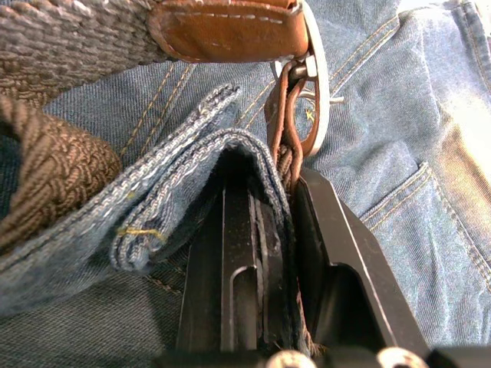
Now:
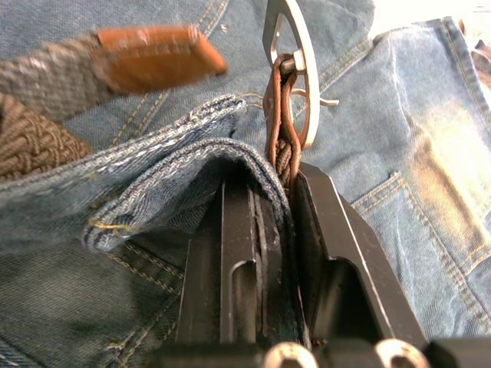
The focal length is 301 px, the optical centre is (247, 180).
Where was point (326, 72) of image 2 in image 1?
[357, 51]
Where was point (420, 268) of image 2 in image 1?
[449, 264]
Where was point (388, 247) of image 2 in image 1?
[423, 242]
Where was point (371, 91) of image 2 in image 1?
[403, 74]
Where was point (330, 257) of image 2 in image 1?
on the gripper
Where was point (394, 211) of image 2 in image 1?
[426, 204]
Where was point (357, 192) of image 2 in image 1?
[391, 184]
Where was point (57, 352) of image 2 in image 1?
out of view
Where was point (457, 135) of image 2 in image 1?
[474, 124]
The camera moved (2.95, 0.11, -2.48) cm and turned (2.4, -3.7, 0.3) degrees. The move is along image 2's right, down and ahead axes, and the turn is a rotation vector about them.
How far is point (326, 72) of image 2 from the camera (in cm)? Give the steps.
Match in image 1: (357, 51)
Lens distortion: small
Corrected for the turn = (357, 51) rotated by (-2.4, 3.7, -0.3) degrees = (377, 62)
Parallax in x = 377 − 326 = 51 px
Pixels from centre = 377 − 247 = 130 px
Depth = (focal length × move right − pixels from centre × move ahead) ÷ parallax = (301 × 2.95 − 130 × (-2.48)) ÷ 51 = (887.95 − (-322.4)) ÷ 51 = 1210.35 ÷ 51 = 23.7 cm
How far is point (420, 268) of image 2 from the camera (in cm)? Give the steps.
Match in image 1: (449, 264)
Lens distortion: small
Corrected for the turn = (449, 264) rotated by (-2.4, 3.7, -0.3) degrees = (482, 281)
Parallax in x = 482 − 420 = 62 px
Pixels from centre = 482 − 247 = 235 px
Depth = (focal length × move right − pixels from centre × move ahead) ÷ parallax = (301 × 2.95 − 235 × (-2.48)) ÷ 62 = (887.95 − (-582.8)) ÷ 62 = 1470.75 ÷ 62 = 23.7 cm
